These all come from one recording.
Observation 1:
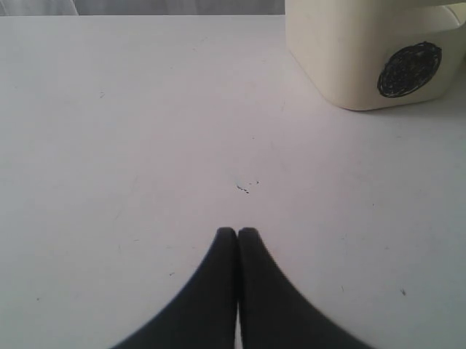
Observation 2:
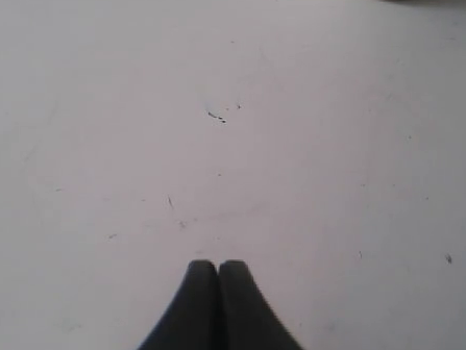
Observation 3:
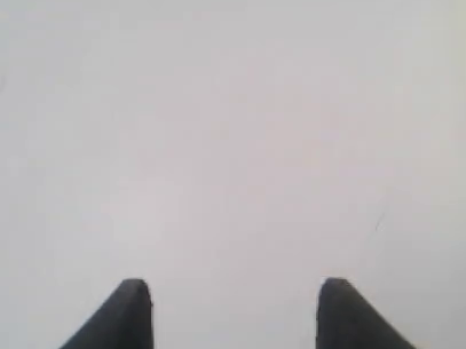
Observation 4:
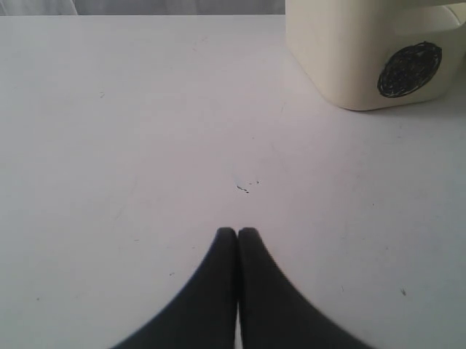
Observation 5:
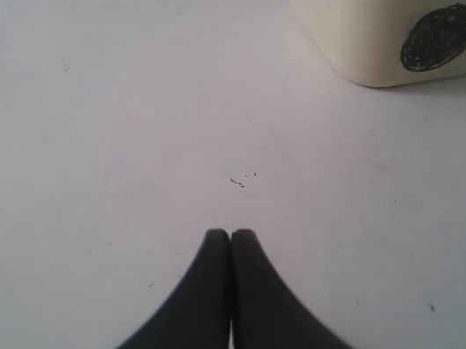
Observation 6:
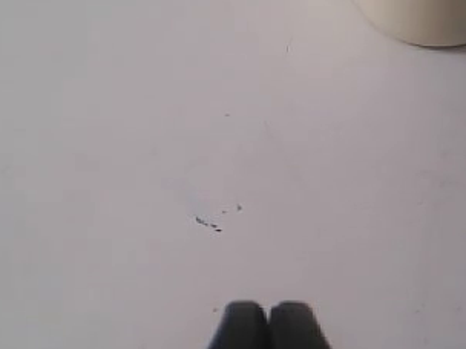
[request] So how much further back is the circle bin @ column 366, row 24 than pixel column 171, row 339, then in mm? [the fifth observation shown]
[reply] about 292 millimeters
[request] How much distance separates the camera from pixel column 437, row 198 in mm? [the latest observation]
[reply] about 333 millimeters
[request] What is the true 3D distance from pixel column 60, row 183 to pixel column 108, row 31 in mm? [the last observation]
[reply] about 142 millimeters
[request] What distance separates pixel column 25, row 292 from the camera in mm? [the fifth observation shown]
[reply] about 267 millimeters
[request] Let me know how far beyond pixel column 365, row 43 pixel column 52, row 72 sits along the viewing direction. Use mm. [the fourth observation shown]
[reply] about 180 millimeters
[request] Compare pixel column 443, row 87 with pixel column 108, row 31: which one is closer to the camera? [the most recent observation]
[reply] pixel column 443, row 87
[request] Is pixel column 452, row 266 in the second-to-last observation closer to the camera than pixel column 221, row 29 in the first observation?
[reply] yep
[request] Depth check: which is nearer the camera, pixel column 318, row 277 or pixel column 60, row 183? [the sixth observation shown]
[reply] pixel column 318, row 277
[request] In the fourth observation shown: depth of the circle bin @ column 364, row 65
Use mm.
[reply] about 371 millimeters
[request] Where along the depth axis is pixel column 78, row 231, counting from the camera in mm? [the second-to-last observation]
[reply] about 301 millimeters
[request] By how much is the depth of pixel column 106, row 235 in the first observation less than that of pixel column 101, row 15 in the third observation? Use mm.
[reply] 59 millimeters
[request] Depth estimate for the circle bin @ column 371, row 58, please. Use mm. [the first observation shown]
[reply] about 362 millimeters
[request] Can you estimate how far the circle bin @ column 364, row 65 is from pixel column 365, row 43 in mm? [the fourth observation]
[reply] about 26 millimeters
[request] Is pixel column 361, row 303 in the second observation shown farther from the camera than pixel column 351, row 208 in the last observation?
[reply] nope
